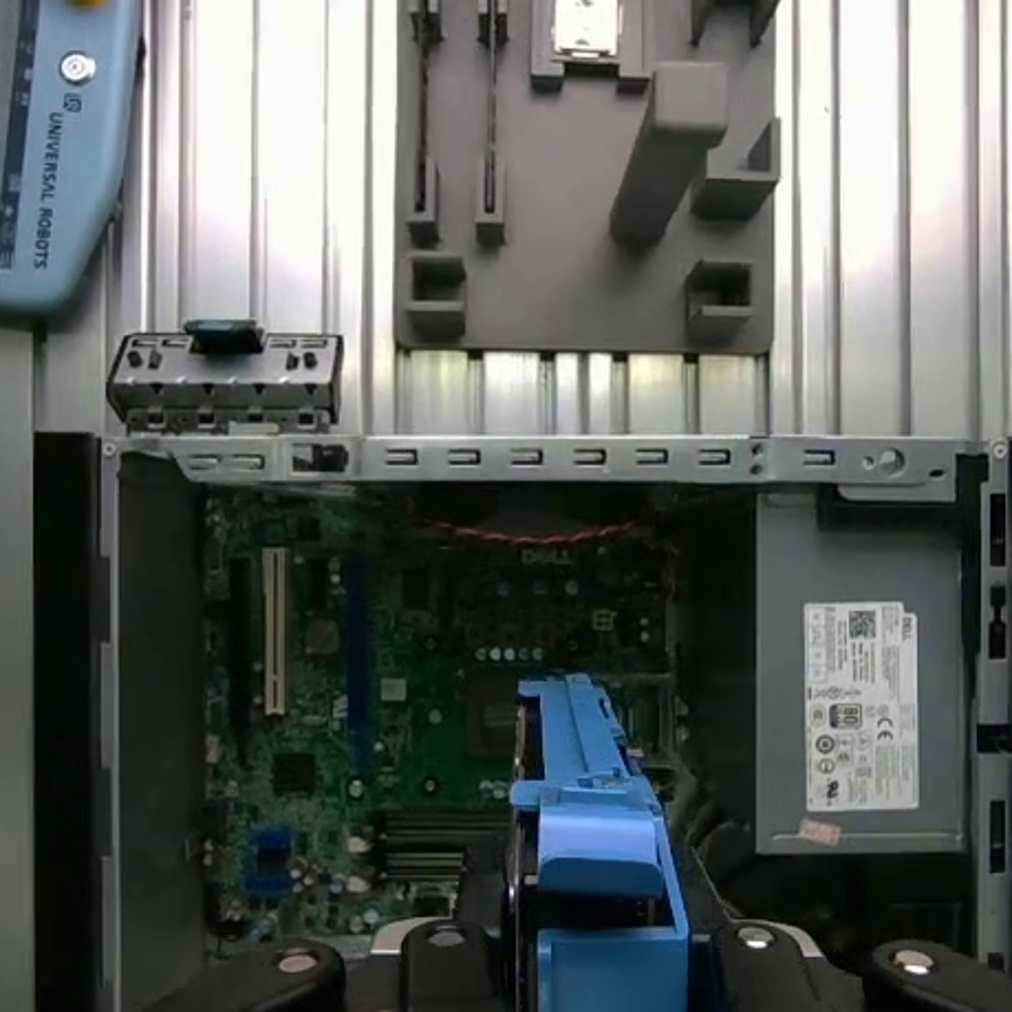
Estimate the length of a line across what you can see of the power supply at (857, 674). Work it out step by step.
True span ≈ 7.9 cm
Edges: (755, 674), (964, 674)
Apparent span = 964 − 755 = 209 px
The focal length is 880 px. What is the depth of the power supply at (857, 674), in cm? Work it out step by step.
Distance from the camera = focal length × true span ÷ apparent span = 880 × 7.9 ÷ 209 = 33.3 cm
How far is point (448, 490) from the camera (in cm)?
31.9
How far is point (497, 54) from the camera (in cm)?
47.0
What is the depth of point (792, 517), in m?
0.324
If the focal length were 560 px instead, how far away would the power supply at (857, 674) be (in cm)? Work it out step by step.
Distance from the camera = focal length × true span ÷ apparent span = 560 × 7.9 ÷ 209 = 21.2 cm
